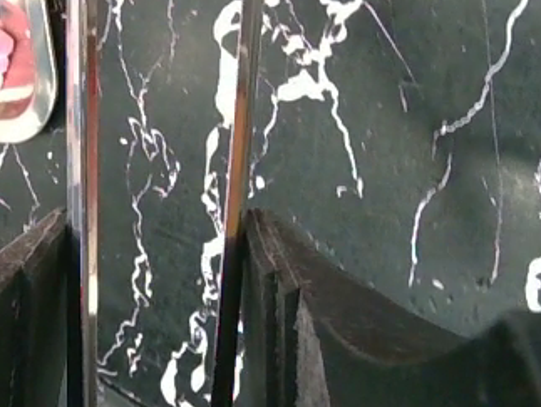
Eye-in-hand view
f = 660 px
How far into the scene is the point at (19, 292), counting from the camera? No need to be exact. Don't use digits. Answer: nine centimetres
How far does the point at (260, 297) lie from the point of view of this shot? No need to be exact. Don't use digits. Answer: eleven centimetres
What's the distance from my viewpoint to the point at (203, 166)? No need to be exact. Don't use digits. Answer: twenty-nine centimetres
